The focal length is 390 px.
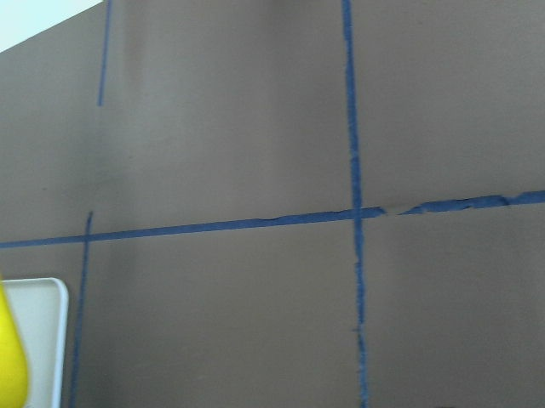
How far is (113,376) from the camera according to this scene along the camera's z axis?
502mm

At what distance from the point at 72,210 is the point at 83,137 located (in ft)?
0.383

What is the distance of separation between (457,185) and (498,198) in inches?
1.33

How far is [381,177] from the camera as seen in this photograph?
0.384m

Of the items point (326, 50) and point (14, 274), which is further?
point (14, 274)

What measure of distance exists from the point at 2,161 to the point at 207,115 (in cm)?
47.2

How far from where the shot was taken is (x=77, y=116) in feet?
2.089

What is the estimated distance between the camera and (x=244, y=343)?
0.423 meters

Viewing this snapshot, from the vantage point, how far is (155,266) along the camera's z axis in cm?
50.1

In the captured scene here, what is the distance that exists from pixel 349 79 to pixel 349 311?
239 mm

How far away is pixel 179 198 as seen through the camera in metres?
0.502

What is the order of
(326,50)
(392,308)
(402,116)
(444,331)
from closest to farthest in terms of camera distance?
(444,331), (392,308), (402,116), (326,50)

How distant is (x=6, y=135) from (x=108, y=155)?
299 mm

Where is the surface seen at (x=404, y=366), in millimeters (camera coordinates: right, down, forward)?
(115, 144, 345)

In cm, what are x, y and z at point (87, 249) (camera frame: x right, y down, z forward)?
(-26.9, 6.8, 56.9)

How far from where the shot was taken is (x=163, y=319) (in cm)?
48.1

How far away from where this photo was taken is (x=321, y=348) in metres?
0.383

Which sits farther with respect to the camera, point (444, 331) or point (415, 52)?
point (415, 52)

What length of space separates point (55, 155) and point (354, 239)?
52.1cm

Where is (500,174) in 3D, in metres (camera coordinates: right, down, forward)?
(0.194, -0.024, 0.336)

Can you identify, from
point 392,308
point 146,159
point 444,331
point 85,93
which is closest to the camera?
point 444,331

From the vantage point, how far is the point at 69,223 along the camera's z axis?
0.598 metres

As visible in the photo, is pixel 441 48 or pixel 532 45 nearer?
pixel 532 45
